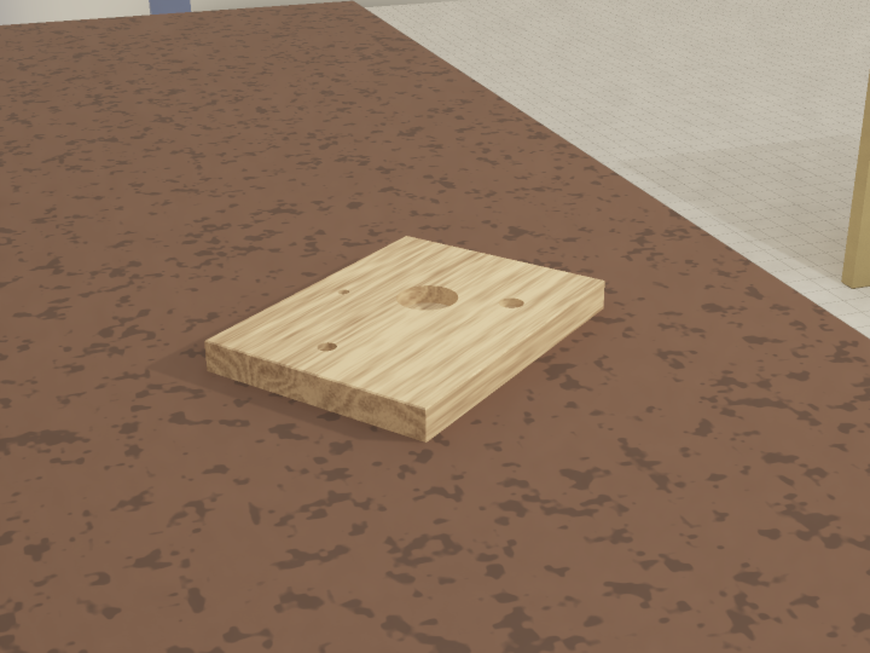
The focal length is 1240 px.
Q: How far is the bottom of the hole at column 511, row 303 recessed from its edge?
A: around 0.004 meters
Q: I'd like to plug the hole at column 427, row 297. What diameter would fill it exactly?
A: around 0.024 meters
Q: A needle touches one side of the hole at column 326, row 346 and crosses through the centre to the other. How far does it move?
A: around 0.007 meters
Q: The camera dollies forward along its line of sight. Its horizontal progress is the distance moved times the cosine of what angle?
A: around 25 deg
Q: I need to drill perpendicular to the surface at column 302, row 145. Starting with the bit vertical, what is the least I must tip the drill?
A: around 0 deg
